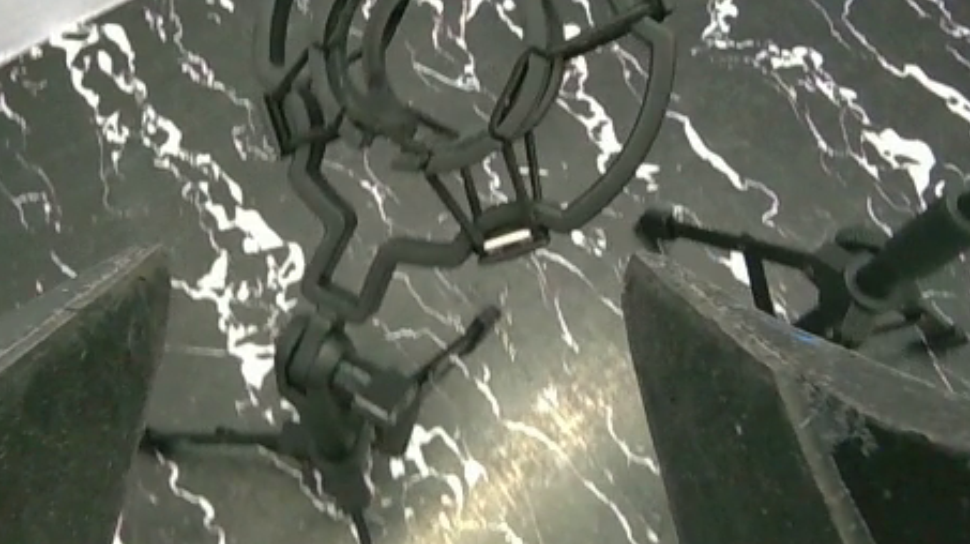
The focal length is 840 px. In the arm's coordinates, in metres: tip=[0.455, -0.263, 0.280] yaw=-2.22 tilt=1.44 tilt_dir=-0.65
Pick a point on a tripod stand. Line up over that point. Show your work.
Tripod stand: pixel (866, 273)
Going straight down, the gripper lands at: (389, 525)
Error right in the image ≈ 0.179 m
Error up in the image ≈ 0.070 m
Image right, in the arm's axes = (cos(yaw), sin(yaw)) = (cos(-2.22), sin(-2.22)) = (-0.605, -0.797)
Image up, in the arm's axes = (-sin(yaw), cos(yaw)) = (0.797, -0.605)
Move = error right × image right + error up × image up = 0.179 × (-0.605, -0.797) + 0.070 × (0.797, -0.605) = (-0.053, -0.185) m
Target = tip + move = (0.455, -0.263) + (-0.053, -0.185) = (0.402, -0.448) m
Length of the move = √((-0.053)² + (-0.185)²) = 0.192 m
Already lined up (within 0.02 m)? 0.192 ≥ 0.02, so no
